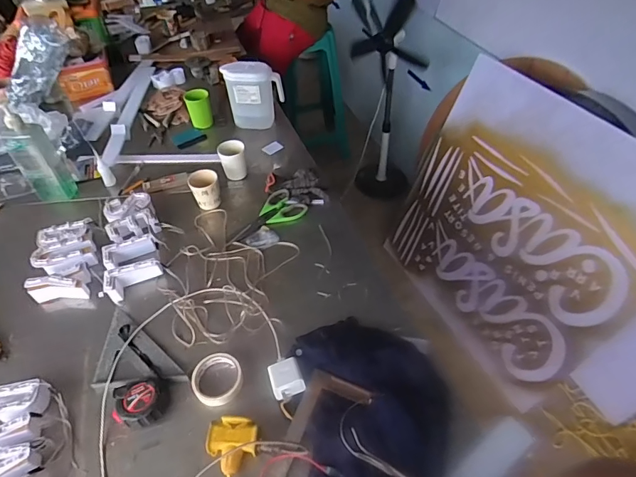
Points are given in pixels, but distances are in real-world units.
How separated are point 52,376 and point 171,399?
253 millimetres

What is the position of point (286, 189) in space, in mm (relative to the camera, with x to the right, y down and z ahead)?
(-87, -134, 1137)

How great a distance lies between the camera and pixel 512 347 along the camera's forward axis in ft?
4.82

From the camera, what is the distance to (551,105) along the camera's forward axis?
1288 millimetres

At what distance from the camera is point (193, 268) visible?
37.35 inches

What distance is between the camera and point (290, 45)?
1.98m

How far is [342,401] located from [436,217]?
1200 millimetres

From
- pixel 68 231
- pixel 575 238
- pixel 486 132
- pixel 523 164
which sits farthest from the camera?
pixel 486 132

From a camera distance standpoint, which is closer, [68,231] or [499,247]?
[68,231]

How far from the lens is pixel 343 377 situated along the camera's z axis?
73.8 centimetres

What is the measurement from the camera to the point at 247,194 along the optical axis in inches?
47.08

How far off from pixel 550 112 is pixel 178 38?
1.53m

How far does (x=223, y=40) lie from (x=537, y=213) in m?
1.57

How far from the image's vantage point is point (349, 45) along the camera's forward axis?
205.1 cm

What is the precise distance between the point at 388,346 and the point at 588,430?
3.425 feet

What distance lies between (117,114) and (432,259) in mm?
1326

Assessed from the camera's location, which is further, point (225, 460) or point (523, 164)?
point (523, 164)

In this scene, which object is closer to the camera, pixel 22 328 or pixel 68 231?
pixel 22 328

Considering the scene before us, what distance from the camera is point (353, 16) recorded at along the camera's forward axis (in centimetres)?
193.2

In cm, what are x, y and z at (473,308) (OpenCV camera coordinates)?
(58.4, 26.3, 155.0)

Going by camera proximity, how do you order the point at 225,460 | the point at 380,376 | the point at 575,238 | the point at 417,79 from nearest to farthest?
the point at 225,460, the point at 380,376, the point at 575,238, the point at 417,79

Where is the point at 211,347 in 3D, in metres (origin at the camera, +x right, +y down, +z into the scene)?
(-0.212, 0.217, 0.821)

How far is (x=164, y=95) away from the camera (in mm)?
1490
